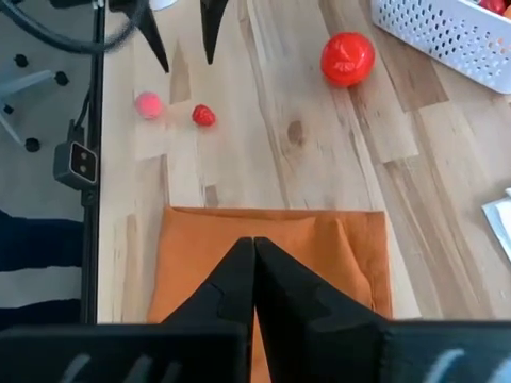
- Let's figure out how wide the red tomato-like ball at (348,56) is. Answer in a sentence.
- The red tomato-like ball at (348,56) measures 0.052m across.
